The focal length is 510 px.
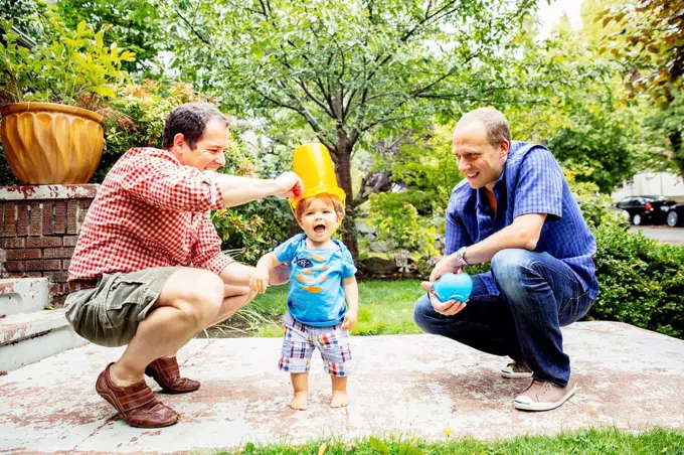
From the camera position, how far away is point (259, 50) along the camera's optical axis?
582cm

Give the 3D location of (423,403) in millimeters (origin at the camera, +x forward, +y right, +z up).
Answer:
(2258, 365, -781)

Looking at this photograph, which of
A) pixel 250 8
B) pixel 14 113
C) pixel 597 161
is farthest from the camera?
pixel 597 161

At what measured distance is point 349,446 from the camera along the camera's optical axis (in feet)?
5.82

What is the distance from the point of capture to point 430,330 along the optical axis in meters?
2.68

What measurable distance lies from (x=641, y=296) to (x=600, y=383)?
86.1 inches

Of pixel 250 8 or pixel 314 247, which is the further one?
pixel 250 8

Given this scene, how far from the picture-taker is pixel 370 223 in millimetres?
7824

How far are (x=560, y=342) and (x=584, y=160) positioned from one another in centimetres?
1607

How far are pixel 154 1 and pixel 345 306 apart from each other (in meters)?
4.87

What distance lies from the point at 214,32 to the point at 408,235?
3.85 metres

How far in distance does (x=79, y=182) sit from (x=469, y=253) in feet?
10.2

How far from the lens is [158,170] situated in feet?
6.72

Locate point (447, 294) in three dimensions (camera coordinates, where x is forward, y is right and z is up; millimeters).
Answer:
(2275, 471, -300)

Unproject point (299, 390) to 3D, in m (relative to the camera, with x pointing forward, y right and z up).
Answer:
(2.25, -0.19, -0.72)

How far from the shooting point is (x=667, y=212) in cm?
2248

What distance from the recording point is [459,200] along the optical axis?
271 cm

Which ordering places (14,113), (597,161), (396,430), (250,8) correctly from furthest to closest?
(597,161)
(250,8)
(14,113)
(396,430)

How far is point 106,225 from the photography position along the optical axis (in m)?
2.14

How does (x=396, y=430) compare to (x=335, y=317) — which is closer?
(x=396, y=430)

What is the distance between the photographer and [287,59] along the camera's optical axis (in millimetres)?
6086

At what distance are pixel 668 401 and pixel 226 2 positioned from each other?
6.05 meters

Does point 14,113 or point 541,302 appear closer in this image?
point 541,302
